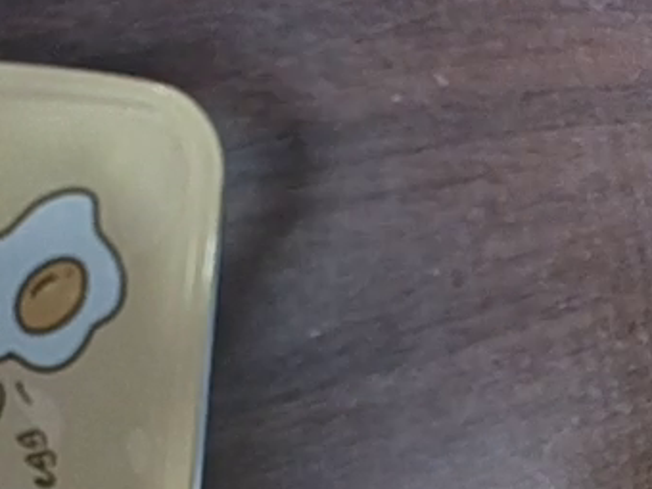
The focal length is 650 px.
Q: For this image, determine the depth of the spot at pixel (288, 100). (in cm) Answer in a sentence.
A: The spot at pixel (288, 100) lies at roughly 9.3cm from the camera.
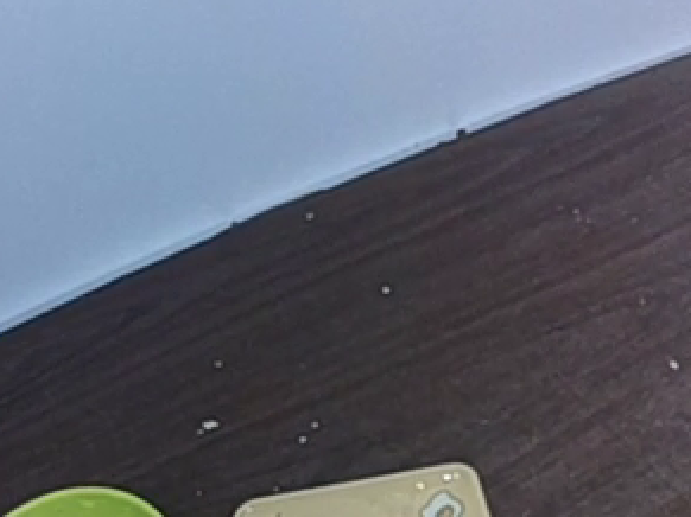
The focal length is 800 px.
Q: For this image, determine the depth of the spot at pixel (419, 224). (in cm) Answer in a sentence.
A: The spot at pixel (419, 224) lies at roughly 54.5cm from the camera.
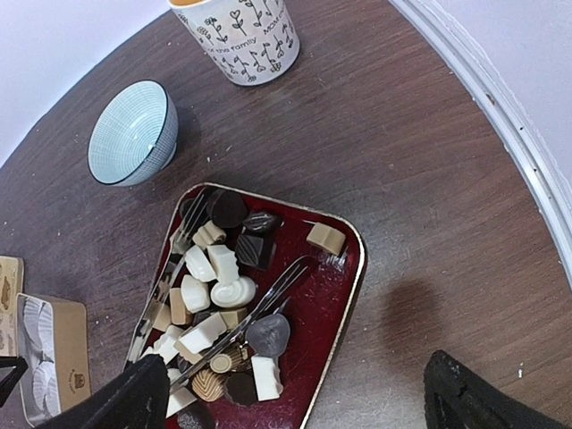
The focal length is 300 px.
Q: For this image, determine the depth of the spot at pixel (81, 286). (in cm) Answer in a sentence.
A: The spot at pixel (81, 286) lies at roughly 30.6cm from the camera.
